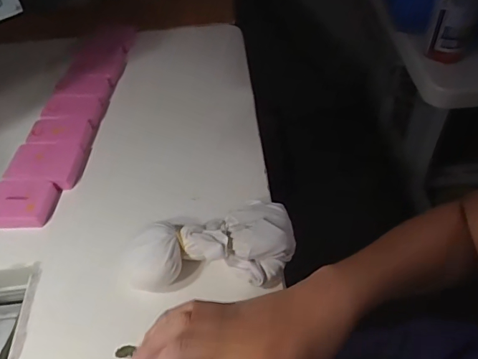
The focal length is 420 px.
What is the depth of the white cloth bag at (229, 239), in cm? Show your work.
Opposite edges: (127, 250), (296, 246)
Actual size: about 17.2 cm
Apparent size = sqrt((296 - 127)^2 + (250 - 246)^2) = 169 px
Depth = focal length * actual size / apparent size = 420 * 17.2 / 169 = 42.7 cm
